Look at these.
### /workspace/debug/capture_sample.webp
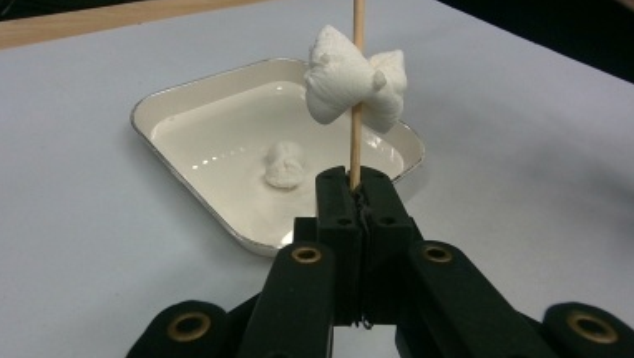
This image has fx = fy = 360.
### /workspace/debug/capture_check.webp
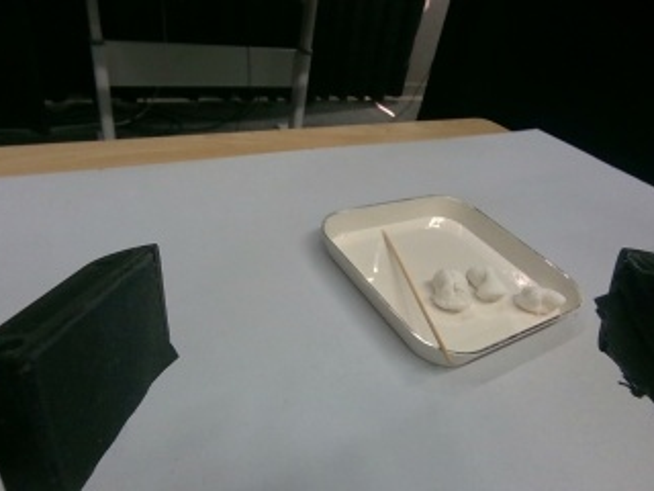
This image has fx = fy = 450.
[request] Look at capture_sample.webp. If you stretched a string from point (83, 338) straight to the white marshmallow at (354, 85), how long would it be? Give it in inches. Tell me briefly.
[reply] approx 5.8 inches
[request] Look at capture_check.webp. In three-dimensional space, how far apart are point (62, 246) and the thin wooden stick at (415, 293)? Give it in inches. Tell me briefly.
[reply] Estimated: 9.0 inches.
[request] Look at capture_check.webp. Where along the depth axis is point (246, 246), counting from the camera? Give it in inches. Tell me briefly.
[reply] Depth: 12.5 inches.
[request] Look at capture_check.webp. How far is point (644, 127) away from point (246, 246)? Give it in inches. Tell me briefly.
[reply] I get 37.9 inches.
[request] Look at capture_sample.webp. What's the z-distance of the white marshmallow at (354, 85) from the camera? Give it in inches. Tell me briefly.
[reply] It's roughly 4.0 inches from the lens.
